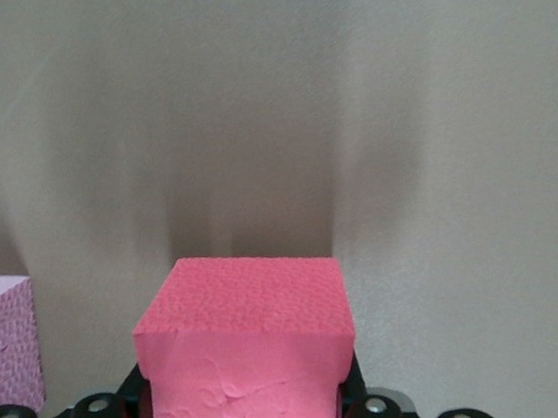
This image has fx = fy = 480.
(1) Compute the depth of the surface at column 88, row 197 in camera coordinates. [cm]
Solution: Approx. 19.2 centimetres.
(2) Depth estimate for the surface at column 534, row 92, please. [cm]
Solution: Approx. 17.5 centimetres.
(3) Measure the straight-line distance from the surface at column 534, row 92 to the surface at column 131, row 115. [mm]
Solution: Approx. 153 millimetres.
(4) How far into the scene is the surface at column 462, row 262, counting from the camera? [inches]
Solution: Approx. 7.5 inches.
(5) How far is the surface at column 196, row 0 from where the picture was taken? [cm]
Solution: Approx. 17.4 centimetres.
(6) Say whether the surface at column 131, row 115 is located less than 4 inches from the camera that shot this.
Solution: No.
